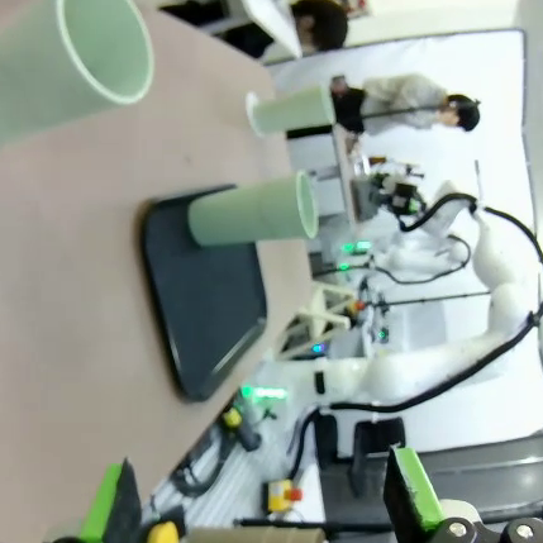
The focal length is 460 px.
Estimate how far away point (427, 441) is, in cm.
341.4
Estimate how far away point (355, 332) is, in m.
2.765
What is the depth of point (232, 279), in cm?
72.9
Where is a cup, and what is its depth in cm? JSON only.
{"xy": [277, 209], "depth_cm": 55.8}
